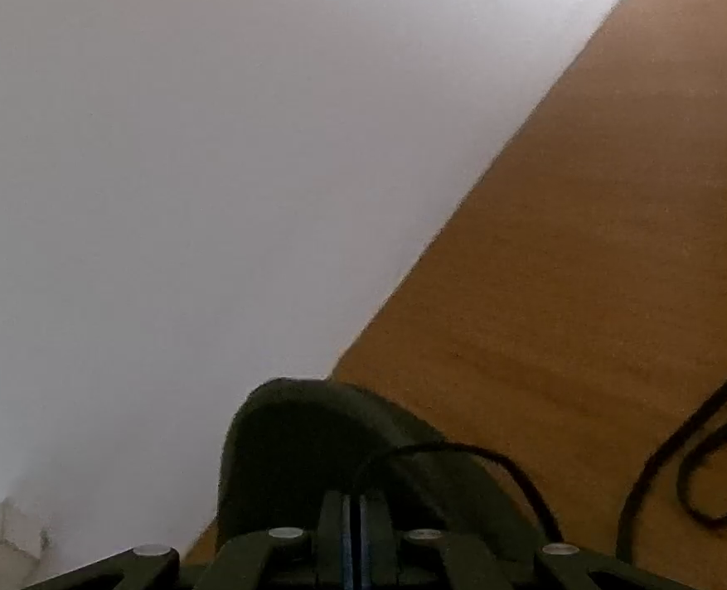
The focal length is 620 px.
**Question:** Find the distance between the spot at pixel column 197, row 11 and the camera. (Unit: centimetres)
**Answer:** About 28.7 centimetres

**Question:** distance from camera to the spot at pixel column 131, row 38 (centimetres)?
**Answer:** About 27.5 centimetres

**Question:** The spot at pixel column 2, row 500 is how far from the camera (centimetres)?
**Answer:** About 27.7 centimetres

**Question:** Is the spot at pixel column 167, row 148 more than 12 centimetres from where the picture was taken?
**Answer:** Yes

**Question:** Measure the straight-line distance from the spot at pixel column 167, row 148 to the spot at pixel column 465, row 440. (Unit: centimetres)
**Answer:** About 19.8 centimetres

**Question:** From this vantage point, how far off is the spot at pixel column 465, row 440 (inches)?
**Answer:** About 9.9 inches

